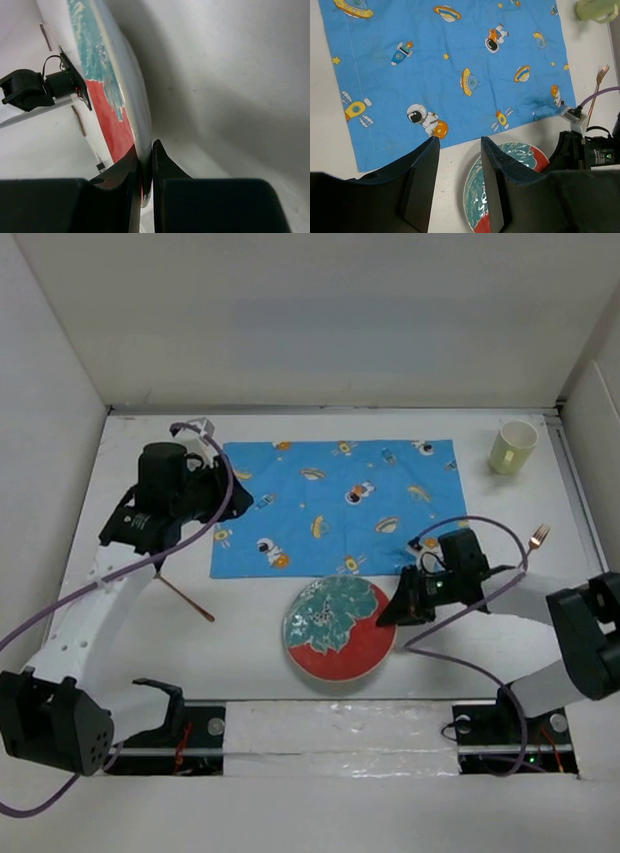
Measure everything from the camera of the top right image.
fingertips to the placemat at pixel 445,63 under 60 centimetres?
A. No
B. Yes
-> B.
